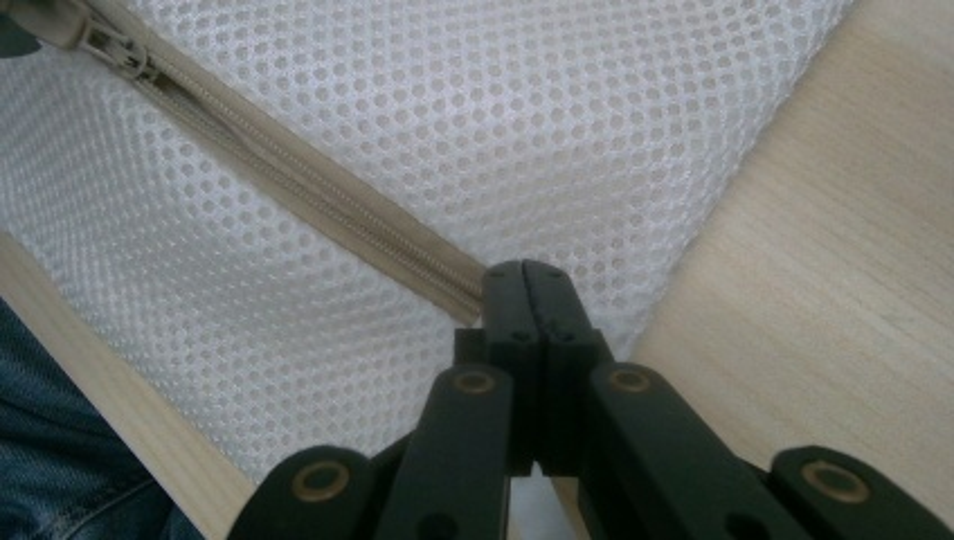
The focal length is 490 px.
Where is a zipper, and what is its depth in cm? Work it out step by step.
Position in the image: (295, 181)
Endpoints: (248, 174), (282, 124)
Span in the image = sqrt((282 - 248)^2 + (174 - 124)^2) = 60 px
Actual span: about 1.5 cm
Distance = focal length * actual span / span in the image = 490 * 1.5 / 60 = 12.2 cm
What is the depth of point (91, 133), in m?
0.129
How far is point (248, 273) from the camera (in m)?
0.123
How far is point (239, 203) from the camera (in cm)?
12.2
